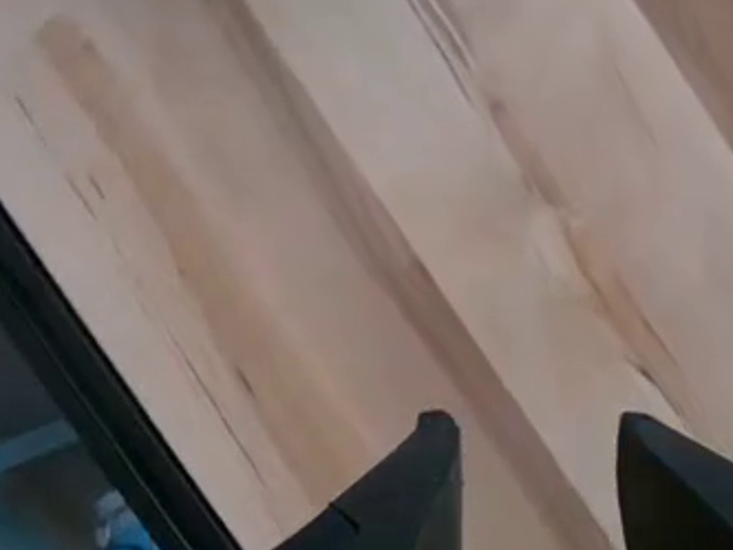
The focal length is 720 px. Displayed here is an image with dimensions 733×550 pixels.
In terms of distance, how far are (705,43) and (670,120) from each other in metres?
0.022

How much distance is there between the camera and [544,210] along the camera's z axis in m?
0.196

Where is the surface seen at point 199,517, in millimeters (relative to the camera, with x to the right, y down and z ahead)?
(-50, 74, 224)

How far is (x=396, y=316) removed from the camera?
20.8cm

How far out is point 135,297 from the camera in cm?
22.6

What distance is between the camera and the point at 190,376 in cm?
22.3

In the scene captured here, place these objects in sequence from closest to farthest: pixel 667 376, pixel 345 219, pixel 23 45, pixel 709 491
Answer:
1. pixel 709 491
2. pixel 667 376
3. pixel 345 219
4. pixel 23 45

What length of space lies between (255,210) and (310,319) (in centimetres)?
3.5

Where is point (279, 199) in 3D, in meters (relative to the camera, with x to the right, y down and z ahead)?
(-0.024, -0.021, 0.214)

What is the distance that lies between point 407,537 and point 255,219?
16.0 centimetres

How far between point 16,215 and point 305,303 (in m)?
0.092

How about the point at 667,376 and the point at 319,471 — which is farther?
the point at 319,471

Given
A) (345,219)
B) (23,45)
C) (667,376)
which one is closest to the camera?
(667,376)

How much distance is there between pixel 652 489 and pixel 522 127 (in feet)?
0.438

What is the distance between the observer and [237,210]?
0.217m

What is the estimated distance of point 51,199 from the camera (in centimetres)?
23.1

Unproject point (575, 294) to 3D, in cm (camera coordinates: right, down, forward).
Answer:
(5.9, 0.5, 19.5)

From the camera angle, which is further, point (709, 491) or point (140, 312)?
point (140, 312)

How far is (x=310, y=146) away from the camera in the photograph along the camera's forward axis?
0.694 feet

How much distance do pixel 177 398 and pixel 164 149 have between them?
7.4 centimetres

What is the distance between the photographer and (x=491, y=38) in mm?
198

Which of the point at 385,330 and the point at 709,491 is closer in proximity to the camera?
the point at 709,491

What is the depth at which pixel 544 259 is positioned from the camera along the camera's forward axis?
0.646 feet
